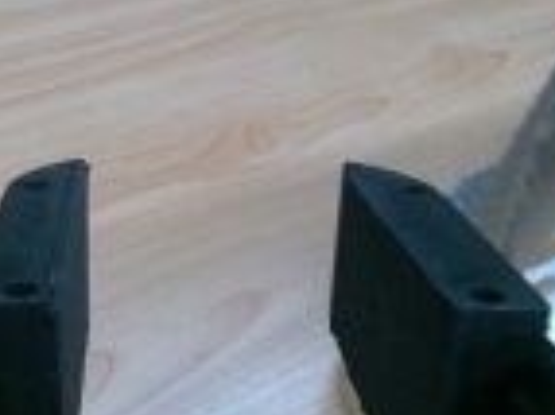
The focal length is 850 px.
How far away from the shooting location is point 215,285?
250mm

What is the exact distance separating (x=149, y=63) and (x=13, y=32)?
0.182 feet

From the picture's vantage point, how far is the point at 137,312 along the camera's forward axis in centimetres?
23.8

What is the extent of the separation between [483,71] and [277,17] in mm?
85

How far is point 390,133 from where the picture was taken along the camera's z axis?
12.48 inches

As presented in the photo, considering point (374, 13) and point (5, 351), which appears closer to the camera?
point (5, 351)

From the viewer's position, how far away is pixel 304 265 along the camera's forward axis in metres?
0.26

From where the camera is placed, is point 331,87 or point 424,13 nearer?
point 331,87

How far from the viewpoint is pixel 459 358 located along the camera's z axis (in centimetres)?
7.7

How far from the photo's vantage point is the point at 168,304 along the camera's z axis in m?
0.24

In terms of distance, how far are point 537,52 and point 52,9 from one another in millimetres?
202

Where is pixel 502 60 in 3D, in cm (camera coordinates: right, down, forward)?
(9.0, -6.1, 36.4)

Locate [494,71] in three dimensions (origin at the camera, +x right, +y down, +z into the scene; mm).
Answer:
(85, -55, 357)

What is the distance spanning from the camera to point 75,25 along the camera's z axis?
1.072 ft

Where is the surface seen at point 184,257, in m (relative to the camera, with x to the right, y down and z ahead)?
(-0.029, 0.015, 0.256)

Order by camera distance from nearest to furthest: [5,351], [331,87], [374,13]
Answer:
[5,351] → [331,87] → [374,13]

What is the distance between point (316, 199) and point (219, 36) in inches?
3.66

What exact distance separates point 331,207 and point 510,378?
0.676 feet

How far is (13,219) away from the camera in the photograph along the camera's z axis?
0.285ft

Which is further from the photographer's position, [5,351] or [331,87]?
[331,87]

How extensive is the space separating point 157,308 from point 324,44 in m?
0.15

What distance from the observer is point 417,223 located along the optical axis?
9.1cm

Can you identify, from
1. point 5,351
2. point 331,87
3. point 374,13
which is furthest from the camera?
point 374,13
